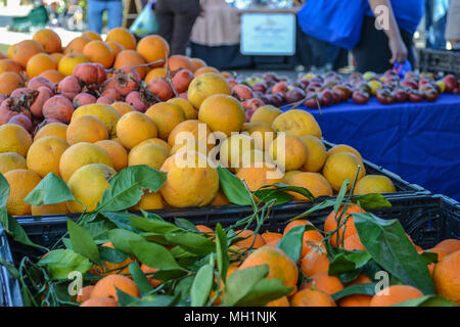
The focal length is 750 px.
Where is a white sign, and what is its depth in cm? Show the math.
Pixel: (268, 34)
Edge pixels: (241, 34), (294, 34)
Apparent size = 294 - 241 = 53 px
Actual size ≈ 32.0 cm
Distance = focal length * actual size / apparent size = 750 * 32.0 / 53 = 452.8 cm
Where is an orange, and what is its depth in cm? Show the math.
Pixel: (274, 265)
Edge pixels: (250, 253), (297, 276)
Apparent size = sqrt((297 - 250)^2 + (276 - 253)^2) = 52 px
Actual size ≈ 5.6 cm
Distance = focal length * actual size / apparent size = 750 * 5.6 / 52 = 80.8 cm
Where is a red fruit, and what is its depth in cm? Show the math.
Pixel: (90, 73)
Edge pixels: (74, 69), (106, 77)
Apparent size = sqrt((106 - 74)^2 + (77 - 69)^2) = 33 px
Actual size ≈ 6.4 cm
Distance = focal length * actual size / apparent size = 750 * 6.4 / 33 = 145.5 cm
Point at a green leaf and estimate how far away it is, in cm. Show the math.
Pixel: (394, 250)
Edge pixels: (358, 214), (433, 292)
Apparent size = sqrt((433 - 358)^2 + (292 - 214)^2) = 108 px
Actual size ≈ 12.1 cm
Distance = focal length * actual size / apparent size = 750 * 12.1 / 108 = 84.0 cm
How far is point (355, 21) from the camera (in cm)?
223.7
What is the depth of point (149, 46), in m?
1.62
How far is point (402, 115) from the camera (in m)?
1.94
